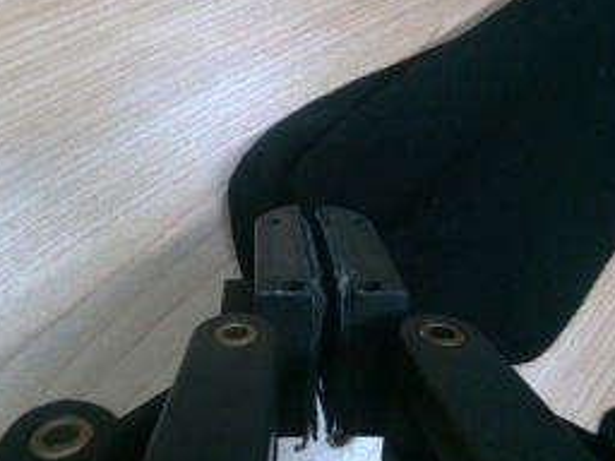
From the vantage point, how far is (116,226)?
12.1 cm

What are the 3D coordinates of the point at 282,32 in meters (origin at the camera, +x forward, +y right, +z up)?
(0.156, -0.008, 0.059)

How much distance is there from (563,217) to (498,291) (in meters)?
0.041

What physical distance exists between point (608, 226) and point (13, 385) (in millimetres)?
173

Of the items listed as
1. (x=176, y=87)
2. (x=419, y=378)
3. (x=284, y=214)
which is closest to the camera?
(x=419, y=378)

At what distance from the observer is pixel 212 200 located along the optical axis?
0.132 m

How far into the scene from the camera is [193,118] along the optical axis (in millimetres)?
137

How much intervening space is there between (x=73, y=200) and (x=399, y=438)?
89 millimetres

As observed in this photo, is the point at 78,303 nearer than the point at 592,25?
Yes

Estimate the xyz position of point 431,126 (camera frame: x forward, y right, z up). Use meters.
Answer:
(0.154, 0.035, 0.030)

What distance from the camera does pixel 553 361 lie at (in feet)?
0.492

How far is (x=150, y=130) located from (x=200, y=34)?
35mm

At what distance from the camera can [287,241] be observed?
3.70 inches

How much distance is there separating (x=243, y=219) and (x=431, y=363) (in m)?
0.073

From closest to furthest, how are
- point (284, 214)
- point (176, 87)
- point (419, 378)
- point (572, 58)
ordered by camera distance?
point (419, 378) → point (284, 214) → point (176, 87) → point (572, 58)

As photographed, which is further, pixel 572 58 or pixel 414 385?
pixel 572 58

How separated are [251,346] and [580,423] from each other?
117mm

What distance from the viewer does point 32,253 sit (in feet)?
0.370

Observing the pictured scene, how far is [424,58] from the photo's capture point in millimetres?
168

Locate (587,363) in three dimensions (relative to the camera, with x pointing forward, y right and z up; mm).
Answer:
(154, 78, -38)

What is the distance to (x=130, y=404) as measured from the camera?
0.110 meters

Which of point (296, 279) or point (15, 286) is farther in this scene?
point (15, 286)

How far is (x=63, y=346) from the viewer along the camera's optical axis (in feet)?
0.357
